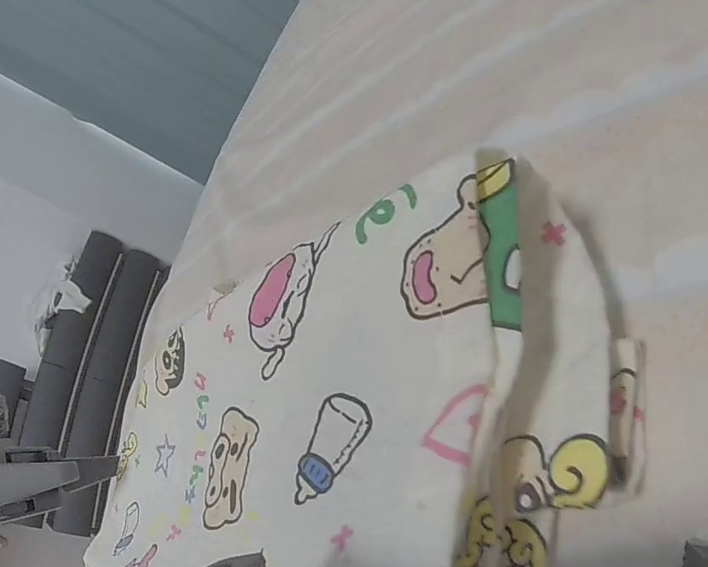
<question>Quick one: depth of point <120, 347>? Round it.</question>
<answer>6 ft</answer>
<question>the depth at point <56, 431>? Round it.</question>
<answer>5 ft</answer>
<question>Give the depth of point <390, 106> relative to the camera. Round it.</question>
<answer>1 ft</answer>
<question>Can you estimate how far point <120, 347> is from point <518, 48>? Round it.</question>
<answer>6 ft</answer>
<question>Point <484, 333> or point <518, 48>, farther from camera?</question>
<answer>Point <518, 48></answer>
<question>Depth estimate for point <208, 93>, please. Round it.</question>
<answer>6 ft</answer>
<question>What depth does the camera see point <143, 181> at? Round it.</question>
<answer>7 ft</answer>
